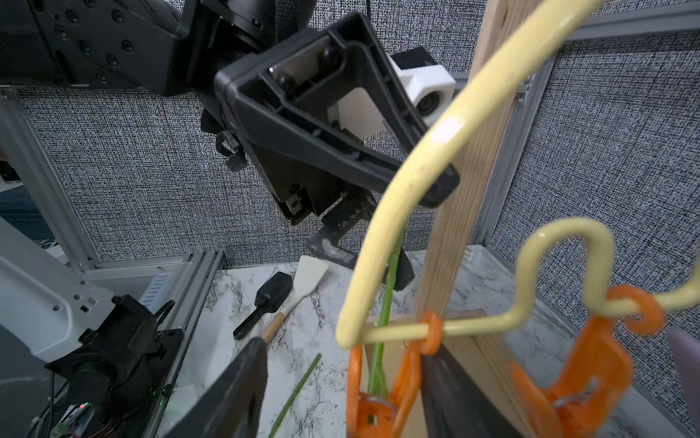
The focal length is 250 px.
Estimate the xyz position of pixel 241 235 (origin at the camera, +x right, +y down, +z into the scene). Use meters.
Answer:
(-0.261, 0.055, 0.639)

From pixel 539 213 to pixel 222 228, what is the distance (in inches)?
30.35

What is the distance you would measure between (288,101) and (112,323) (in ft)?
1.22

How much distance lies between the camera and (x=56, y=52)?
5.70 inches

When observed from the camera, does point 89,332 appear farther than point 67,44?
Yes

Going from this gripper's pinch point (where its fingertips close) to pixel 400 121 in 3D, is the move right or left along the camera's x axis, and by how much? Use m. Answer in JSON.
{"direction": "right", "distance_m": 0.021}

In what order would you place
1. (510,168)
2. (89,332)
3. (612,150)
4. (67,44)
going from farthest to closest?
(510,168), (612,150), (89,332), (67,44)

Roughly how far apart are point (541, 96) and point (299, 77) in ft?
2.24

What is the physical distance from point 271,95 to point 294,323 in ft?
1.50

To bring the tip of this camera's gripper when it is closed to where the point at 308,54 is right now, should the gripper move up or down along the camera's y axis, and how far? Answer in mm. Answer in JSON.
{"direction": "up", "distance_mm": 106}

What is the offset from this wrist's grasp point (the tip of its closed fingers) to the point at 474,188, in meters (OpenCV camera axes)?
(0.157, -0.077, 0.195)

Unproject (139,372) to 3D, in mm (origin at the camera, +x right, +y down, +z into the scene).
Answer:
(-278, 206, 338)

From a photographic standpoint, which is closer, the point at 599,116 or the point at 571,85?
the point at 599,116

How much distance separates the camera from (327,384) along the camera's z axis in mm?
381

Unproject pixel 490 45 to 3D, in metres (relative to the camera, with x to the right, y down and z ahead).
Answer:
(0.142, -0.148, 0.231)

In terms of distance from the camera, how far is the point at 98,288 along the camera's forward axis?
298mm

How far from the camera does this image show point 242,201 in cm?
59.9

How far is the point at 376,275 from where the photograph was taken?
66mm

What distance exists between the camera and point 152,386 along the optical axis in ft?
1.19

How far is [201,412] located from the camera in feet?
0.20

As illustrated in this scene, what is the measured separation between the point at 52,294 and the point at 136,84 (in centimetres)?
25.6

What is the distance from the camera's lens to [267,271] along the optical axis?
59.2 centimetres

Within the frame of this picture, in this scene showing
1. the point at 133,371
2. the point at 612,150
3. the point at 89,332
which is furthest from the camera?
the point at 612,150

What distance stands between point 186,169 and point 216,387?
587mm

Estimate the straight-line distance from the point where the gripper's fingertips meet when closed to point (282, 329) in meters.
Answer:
0.41

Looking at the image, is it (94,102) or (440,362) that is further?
(94,102)

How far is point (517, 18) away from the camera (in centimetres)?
22.4
